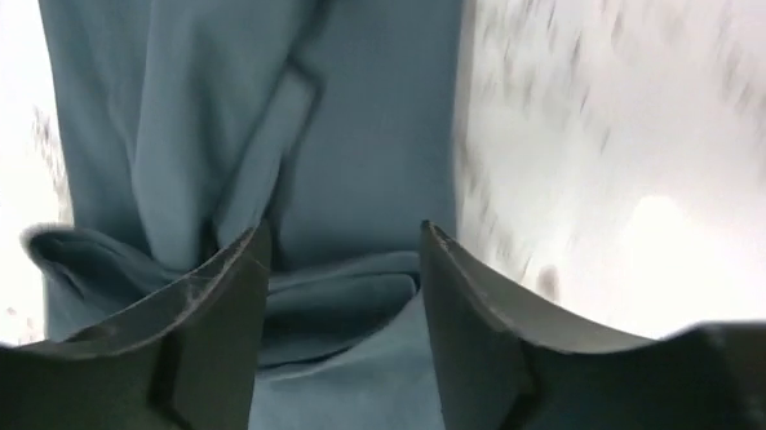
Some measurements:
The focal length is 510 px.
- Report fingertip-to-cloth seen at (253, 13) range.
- My estimate: 10.7 cm.
